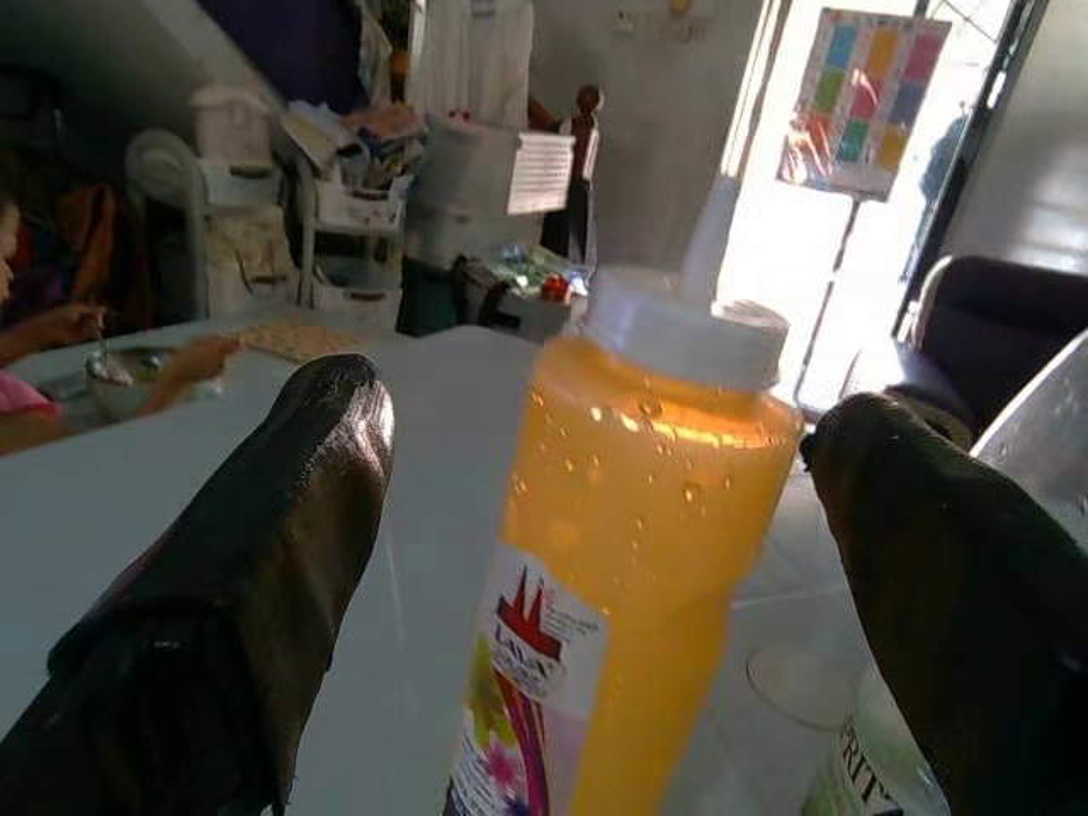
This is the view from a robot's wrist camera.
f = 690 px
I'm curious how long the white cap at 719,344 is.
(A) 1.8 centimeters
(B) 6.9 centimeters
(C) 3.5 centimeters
C
